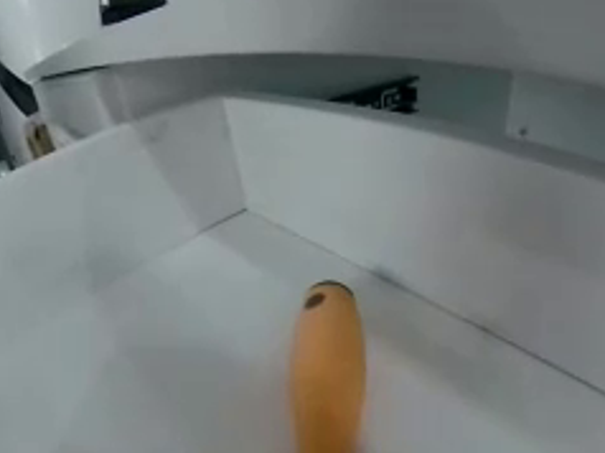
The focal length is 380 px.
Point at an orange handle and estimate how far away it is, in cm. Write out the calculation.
Position in the image: (326, 357)
Edge pixels: (293, 407), (362, 407)
Size in the image = 362 - 293 = 69 px
Physical size ≈ 2.3 cm
Depth = focal length · physical size / size in the image = 380 · 2.3 / 69 = 12.7 cm
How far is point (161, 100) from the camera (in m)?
0.20
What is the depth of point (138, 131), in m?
0.19
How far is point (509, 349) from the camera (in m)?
0.15
